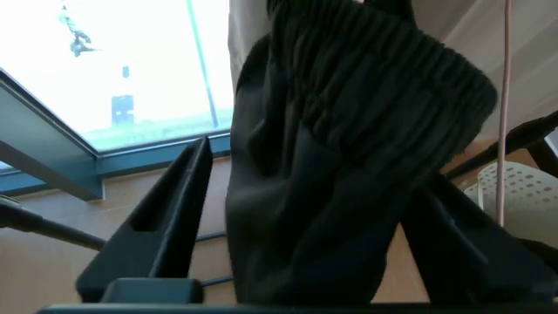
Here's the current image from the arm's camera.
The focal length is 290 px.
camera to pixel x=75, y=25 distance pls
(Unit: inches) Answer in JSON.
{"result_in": 25.8}

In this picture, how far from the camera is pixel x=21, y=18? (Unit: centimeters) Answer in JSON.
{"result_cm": 61.0}

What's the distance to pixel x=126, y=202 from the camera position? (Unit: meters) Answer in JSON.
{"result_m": 1.129}

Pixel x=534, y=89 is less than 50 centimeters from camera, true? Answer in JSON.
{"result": false}

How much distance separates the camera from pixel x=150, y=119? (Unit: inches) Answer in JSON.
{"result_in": 42.0}

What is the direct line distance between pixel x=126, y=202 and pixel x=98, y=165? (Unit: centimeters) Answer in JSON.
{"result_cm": 20.4}

